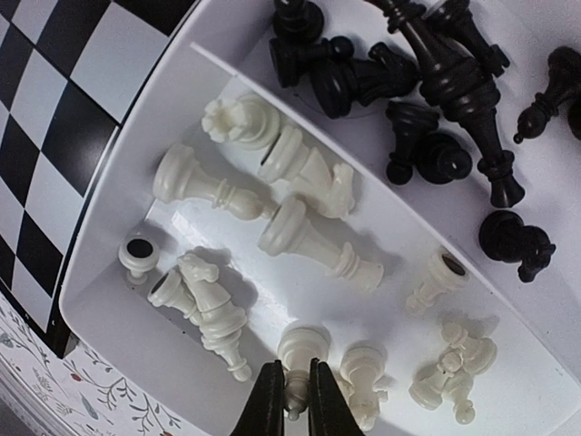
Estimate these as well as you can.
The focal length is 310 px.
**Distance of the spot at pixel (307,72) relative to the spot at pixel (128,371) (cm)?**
11.5 centimetres

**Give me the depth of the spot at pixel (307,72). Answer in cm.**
8.3 centimetres

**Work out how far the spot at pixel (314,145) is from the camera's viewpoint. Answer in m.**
0.087 metres

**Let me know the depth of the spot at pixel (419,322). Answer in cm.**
10.5 centimetres

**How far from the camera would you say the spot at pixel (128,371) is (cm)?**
9.0 centimetres

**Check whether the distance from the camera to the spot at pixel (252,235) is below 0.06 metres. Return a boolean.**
false

